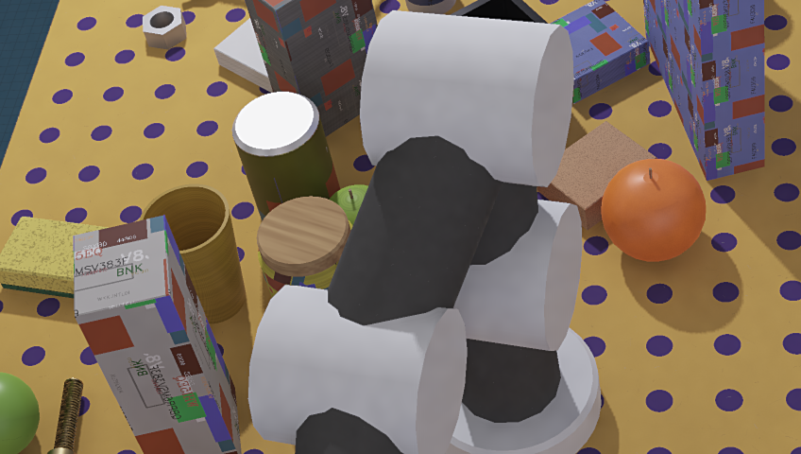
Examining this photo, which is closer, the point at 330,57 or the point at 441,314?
the point at 441,314

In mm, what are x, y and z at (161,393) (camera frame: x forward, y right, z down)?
(1202, -174, 121)

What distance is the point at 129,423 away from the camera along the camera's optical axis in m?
1.22

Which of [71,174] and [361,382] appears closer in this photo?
[361,382]

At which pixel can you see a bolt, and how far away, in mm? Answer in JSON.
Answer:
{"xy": [68, 417], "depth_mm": 1316}

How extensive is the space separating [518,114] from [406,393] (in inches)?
7.17

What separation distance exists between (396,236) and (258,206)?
0.41 m

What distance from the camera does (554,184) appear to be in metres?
1.38

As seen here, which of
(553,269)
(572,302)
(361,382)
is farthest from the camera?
(572,302)

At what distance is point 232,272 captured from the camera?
4.428ft

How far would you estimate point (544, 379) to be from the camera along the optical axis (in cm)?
120.7

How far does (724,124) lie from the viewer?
4.422 feet

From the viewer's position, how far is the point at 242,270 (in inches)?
55.74

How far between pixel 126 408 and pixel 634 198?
424mm

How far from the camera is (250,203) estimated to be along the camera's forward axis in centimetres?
146.6

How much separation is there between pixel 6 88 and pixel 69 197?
4.782 feet

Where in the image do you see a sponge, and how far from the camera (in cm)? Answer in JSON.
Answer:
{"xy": [41, 256], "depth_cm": 142.6}

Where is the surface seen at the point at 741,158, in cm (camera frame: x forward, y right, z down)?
(138.1, 28.6, -5.7)

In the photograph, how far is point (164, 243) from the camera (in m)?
1.16
